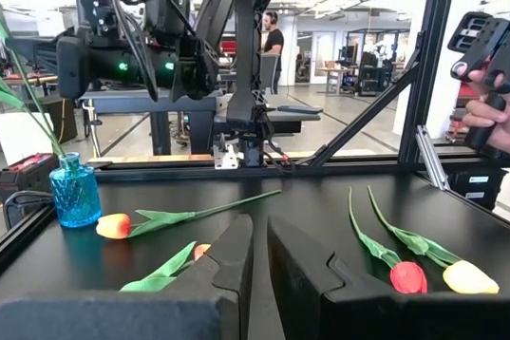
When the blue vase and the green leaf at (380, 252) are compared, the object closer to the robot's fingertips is the green leaf.
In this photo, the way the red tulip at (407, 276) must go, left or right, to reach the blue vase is left.
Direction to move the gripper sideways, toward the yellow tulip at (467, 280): right.
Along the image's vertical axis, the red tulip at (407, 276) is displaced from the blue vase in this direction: down.
